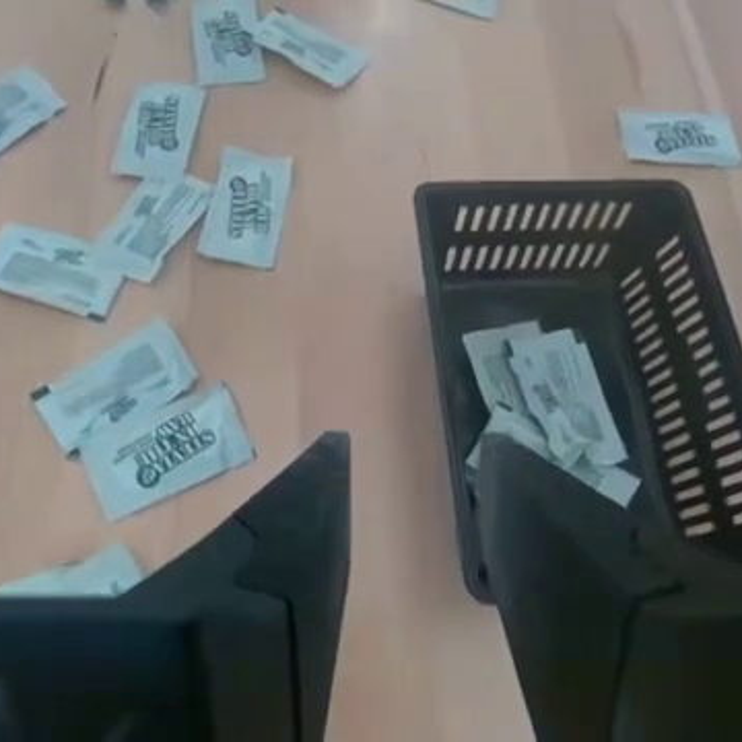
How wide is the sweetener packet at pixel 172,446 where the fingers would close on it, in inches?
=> approximately 1.4 in
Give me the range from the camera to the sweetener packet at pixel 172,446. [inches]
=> approximately 10.5 in
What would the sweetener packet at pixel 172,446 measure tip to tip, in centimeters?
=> approximately 6.2 cm
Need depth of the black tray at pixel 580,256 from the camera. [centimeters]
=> approximately 29.8 cm
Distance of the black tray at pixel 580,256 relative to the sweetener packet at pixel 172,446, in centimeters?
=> approximately 19.6 cm
